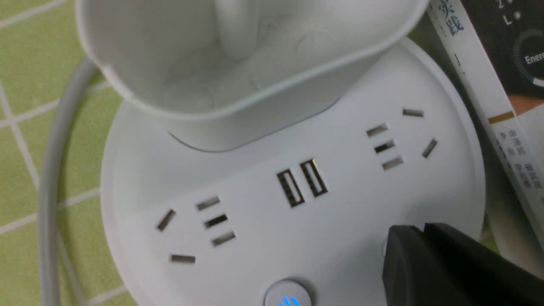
How far does the spot at pixel [107, 175] lie from the point of view of this shot? A rough figure will do.
Answer: 12 centimeters or so.
The spot at pixel [510, 185] and the spot at pixel [328, 276]: distance? A rough figure will do.
Answer: Around 8 centimeters.
Where in the image do you see the cup-shaped holder, and how far from the camera (in centimetres)? If it isn't there, say "skip".
Answer: [238, 63], 13 centimeters
